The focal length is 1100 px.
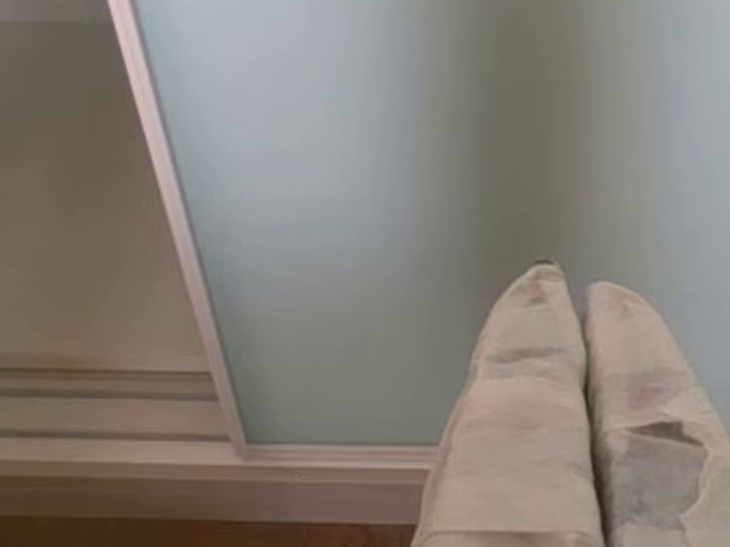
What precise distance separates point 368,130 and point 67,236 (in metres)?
0.514

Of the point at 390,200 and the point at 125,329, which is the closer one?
the point at 390,200

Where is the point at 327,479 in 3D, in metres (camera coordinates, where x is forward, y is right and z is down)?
(0.913, -0.029, 0.172)

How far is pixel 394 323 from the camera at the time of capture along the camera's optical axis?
794 mm

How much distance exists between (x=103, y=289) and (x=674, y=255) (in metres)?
0.550

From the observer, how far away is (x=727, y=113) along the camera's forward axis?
0.640 m

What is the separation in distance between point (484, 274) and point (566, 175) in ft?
0.327

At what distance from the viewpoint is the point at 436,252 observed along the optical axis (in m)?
0.738

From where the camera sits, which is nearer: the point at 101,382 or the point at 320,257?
the point at 320,257

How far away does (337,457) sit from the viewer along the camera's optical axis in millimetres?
907

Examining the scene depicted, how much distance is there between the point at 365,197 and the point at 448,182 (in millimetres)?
55

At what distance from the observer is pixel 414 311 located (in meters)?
0.783

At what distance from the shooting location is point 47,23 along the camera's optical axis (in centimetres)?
133.4

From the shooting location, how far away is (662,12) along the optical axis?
595mm

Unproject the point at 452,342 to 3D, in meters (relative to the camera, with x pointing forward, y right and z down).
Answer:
(0.798, 0.065, 0.051)

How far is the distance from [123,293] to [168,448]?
7.22 inches

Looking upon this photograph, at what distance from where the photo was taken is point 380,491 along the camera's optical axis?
0.920 meters

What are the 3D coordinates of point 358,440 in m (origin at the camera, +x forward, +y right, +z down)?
(0.900, -0.004, 0.137)

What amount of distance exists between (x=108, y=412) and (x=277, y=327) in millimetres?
227

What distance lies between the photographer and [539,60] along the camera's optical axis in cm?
62.3
